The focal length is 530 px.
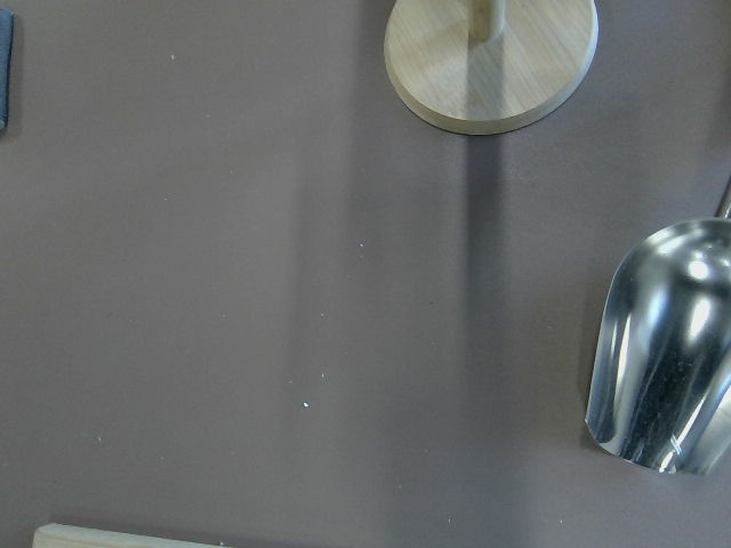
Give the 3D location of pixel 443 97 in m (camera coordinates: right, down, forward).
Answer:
(0.055, -0.125, 0.377)

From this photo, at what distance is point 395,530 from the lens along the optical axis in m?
0.341

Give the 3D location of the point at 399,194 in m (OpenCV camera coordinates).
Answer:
(0.023, -0.056, 0.383)

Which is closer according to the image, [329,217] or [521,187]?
[521,187]

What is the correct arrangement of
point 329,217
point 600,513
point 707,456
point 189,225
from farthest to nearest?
1. point 189,225
2. point 329,217
3. point 600,513
4. point 707,456

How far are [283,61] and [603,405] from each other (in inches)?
13.51

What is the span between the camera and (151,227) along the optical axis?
1.395ft

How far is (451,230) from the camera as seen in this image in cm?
37.0

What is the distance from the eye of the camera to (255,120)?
0.422 metres

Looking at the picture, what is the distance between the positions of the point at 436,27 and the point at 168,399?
33.9cm

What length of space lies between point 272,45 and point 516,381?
323 millimetres

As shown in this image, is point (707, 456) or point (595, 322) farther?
point (595, 322)

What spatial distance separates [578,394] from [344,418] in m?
0.153

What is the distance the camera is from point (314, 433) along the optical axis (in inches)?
14.34

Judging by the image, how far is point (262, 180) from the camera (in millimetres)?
410

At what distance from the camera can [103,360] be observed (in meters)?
0.413

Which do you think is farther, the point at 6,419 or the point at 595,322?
the point at 6,419

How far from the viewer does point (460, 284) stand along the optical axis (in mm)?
361

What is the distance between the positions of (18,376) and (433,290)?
1.125 ft

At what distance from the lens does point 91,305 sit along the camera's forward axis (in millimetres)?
424

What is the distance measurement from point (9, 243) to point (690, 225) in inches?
20.28

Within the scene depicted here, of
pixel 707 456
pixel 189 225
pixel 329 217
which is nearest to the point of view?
pixel 707 456

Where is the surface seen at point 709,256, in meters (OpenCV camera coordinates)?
(0.192, -0.009, 0.296)
